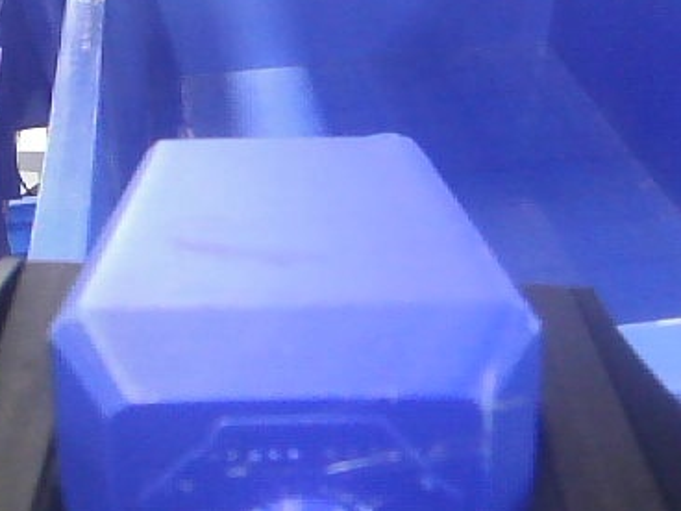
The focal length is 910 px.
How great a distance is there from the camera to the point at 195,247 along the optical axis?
3.54 inches

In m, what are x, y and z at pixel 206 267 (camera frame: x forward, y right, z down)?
(0.086, -0.013, 0.001)

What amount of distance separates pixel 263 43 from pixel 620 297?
313mm

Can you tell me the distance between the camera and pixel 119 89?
16.16 inches

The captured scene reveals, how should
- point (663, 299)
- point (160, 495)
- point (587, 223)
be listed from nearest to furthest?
point (160, 495) → point (663, 299) → point (587, 223)

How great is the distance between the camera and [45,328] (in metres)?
0.101

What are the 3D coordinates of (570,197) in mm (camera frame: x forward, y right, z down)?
(564, 138, -36)

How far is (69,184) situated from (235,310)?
239 mm

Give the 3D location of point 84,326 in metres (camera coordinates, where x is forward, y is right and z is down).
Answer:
(0.077, -0.022, 0.006)

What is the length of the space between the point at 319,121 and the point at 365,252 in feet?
1.789

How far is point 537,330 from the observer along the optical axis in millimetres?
84

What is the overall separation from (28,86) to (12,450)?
508 millimetres

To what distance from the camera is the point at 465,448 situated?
0.250 ft

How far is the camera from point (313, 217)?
96 millimetres

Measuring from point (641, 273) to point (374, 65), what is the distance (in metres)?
0.262

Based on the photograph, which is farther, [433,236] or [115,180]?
[115,180]

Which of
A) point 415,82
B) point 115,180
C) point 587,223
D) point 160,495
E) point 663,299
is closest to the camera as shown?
point 160,495

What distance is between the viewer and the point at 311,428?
7.3 centimetres

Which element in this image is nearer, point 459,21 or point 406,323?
point 406,323

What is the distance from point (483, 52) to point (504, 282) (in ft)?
2.073

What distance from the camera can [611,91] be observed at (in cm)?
61.1

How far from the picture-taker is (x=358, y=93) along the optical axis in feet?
2.150

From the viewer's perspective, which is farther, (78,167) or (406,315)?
(78,167)
